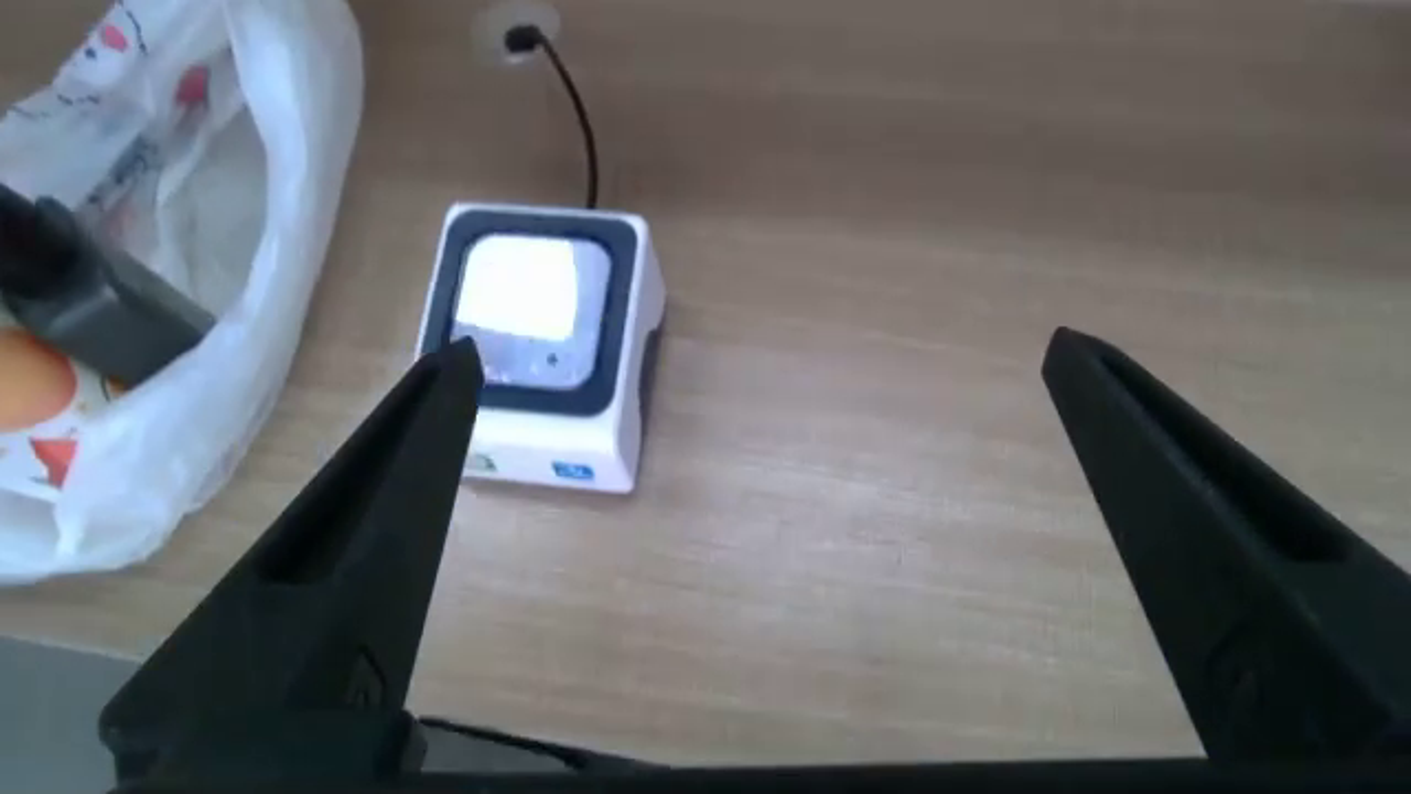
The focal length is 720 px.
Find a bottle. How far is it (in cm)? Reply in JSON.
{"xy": [84, 298], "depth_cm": 28.9}
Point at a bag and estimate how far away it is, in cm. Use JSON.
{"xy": [184, 135], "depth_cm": 43.1}
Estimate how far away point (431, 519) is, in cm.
10.1
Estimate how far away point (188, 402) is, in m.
0.315
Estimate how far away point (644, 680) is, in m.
0.312
